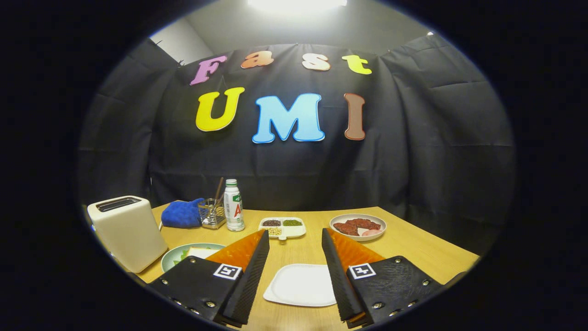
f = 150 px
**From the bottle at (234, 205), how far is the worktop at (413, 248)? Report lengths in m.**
0.585

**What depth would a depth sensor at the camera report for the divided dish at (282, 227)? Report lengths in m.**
0.498

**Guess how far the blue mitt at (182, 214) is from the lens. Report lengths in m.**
0.409

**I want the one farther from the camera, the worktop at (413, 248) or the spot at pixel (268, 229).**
spot at pixel (268, 229)

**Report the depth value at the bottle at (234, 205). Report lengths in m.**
0.454

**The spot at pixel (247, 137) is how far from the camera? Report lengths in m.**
0.719

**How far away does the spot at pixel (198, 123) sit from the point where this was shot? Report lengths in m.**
0.707

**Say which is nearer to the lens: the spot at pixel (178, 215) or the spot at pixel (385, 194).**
spot at pixel (178, 215)

